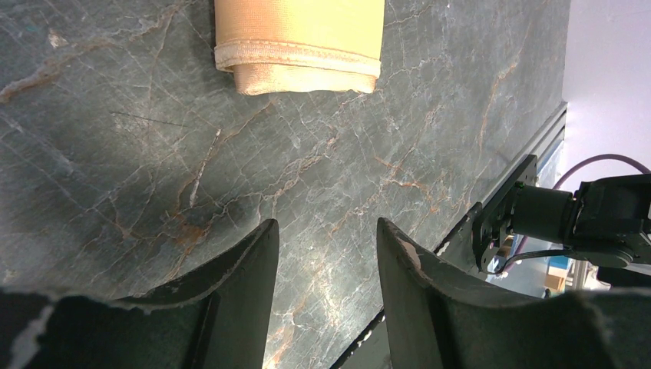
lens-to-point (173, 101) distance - 121 millimeters
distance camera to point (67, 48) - 97 millimeters
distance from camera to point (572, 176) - 644 millimeters
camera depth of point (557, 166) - 607 millimeters
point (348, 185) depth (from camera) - 199 millimeters
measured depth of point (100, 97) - 105 millimeters
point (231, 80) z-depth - 135 millimeters
